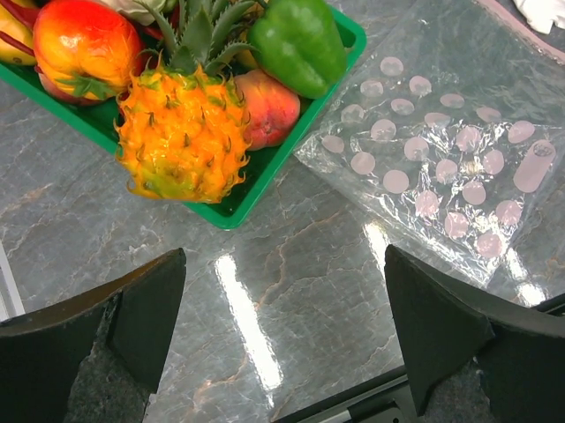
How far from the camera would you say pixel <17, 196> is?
Approximately 37.2 centimeters.

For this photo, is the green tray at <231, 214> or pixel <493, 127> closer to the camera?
The green tray at <231, 214> is the nearer one.

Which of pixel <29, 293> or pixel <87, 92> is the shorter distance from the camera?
That's pixel <87, 92>.

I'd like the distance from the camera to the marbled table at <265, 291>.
37.7 centimeters, roughly.

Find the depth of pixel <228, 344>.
The camera is 37.0 centimeters from pixel <228, 344>.

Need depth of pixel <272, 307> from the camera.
About 37.6 centimeters from the camera.

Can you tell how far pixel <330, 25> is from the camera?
Close to 28.5 centimeters.

